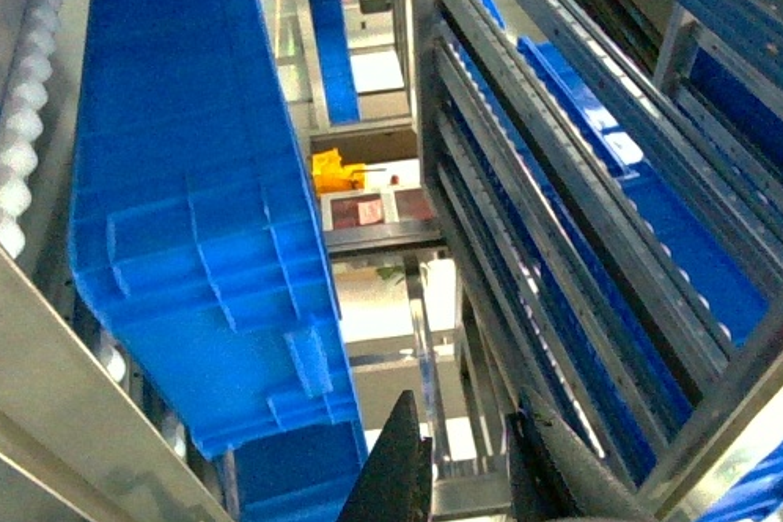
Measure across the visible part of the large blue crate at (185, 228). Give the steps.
True size ≈ 15.0 cm
Endpoints: (71, 254), (312, 200)
Size in pixels = √((312 − 71)² + (254 − 200)²) = 247 px
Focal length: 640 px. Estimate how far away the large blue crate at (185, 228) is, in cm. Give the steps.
Depth = focal length × true size ÷ size in pixels = 640 × 15.0 ÷ 247 = 38.9 cm
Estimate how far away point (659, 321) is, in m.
0.709
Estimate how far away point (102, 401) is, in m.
0.381
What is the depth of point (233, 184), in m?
0.406
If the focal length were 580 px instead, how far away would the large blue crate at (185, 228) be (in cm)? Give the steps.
Depth = focal length × true size ÷ size in pixels = 580 × 15.0 ÷ 247 = 35.2 cm
